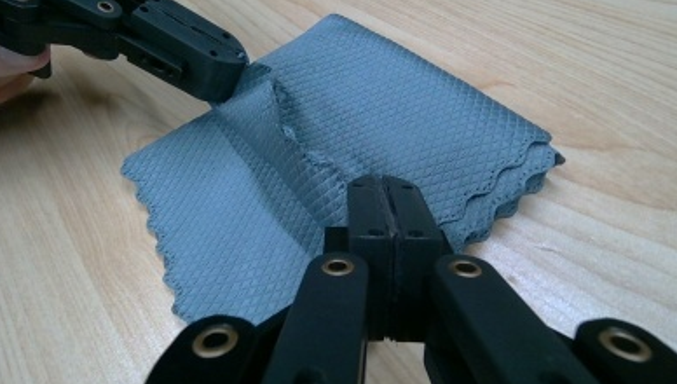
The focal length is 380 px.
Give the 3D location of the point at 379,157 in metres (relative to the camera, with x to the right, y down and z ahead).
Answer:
(0.013, -0.011, 0.123)

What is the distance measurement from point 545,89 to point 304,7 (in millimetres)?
138

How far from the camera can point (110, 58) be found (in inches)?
5.58

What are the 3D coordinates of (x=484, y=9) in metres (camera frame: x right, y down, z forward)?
(0.074, -0.092, 0.190)

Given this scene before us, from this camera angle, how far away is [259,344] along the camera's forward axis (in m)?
0.057

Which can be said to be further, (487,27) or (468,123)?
(487,27)

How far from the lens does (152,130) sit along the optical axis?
0.184m

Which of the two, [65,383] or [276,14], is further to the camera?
[276,14]

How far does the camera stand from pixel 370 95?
5.68 inches

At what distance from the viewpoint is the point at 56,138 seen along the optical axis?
0.630 feet

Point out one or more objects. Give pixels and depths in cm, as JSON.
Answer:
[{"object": "cloth", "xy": [398, 109], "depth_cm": 13.4}]

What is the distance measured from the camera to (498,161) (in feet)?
0.341

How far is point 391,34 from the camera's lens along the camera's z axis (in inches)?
7.55

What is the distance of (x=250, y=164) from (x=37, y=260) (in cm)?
9.5

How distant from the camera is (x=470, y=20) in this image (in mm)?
187

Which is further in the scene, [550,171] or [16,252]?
[16,252]

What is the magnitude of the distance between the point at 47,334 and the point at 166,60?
4.18 inches

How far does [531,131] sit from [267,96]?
0.089 meters
